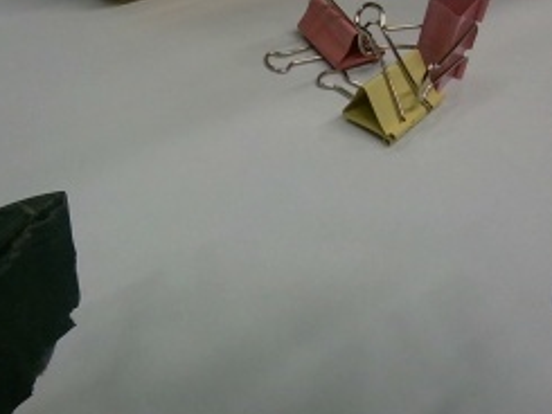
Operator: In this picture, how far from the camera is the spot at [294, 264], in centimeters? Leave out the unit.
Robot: 16.9
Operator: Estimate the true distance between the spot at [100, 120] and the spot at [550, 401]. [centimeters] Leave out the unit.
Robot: 19.8
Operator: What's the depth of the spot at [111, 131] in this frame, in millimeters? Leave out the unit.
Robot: 210
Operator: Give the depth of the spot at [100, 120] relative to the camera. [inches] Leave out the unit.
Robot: 8.5
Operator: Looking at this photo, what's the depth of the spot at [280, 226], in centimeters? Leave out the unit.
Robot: 18.0
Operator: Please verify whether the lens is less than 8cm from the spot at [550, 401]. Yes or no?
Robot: no
